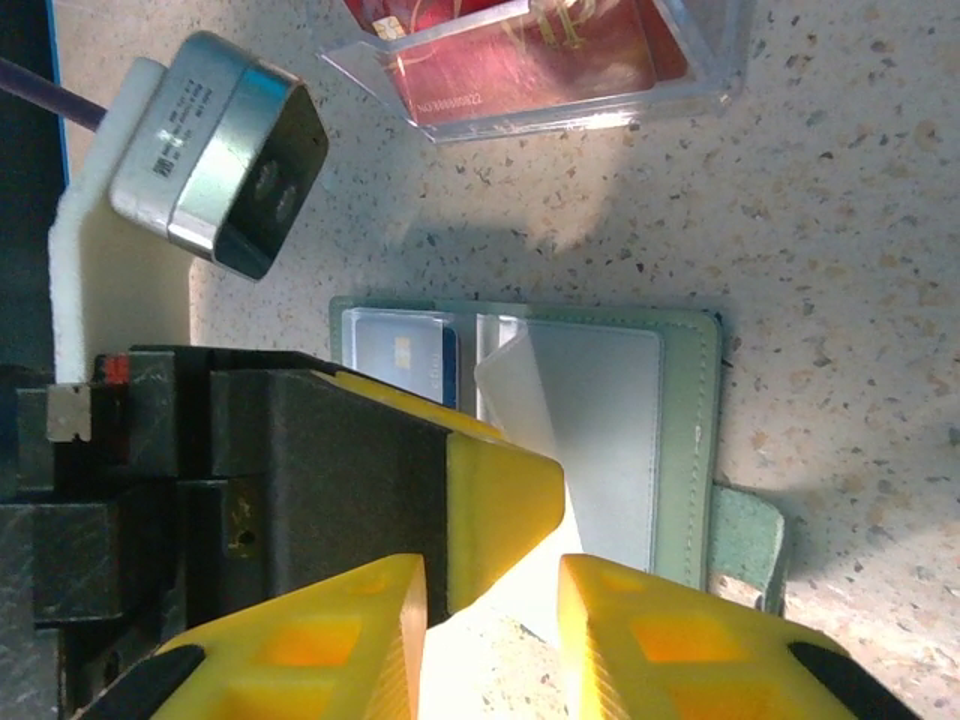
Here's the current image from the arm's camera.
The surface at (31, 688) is 12.7 centimetres above the table.
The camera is 13.8 centimetres above the table.
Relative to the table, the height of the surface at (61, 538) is 12.2 centimetres.
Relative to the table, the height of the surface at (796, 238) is 0.0 centimetres.
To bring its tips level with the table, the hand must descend 7.5 centimetres.
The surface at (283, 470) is 8.8 centimetres above the table.
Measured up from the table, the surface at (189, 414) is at 9.9 centimetres.
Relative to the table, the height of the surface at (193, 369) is 9.7 centimetres.
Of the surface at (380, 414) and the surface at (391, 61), the surface at (380, 414) is higher.
